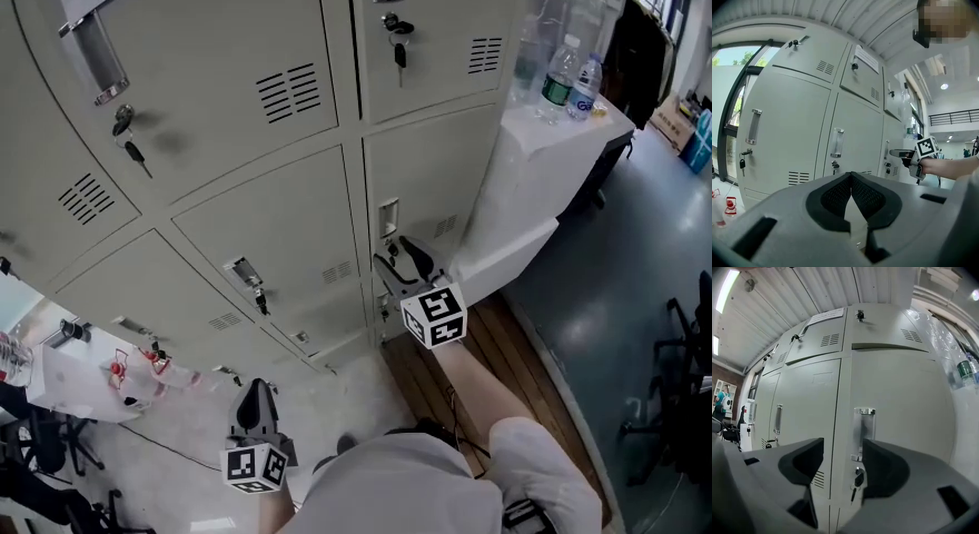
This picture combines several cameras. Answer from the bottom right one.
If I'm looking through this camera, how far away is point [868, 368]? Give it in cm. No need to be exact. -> 19 centimeters.
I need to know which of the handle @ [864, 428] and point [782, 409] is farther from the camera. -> Point [782, 409].
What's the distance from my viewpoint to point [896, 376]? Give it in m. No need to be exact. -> 0.17 meters.
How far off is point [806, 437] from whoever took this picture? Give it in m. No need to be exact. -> 0.19 meters.
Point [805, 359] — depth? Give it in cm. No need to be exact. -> 26 centimeters.
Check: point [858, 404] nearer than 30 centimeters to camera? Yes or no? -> Yes.
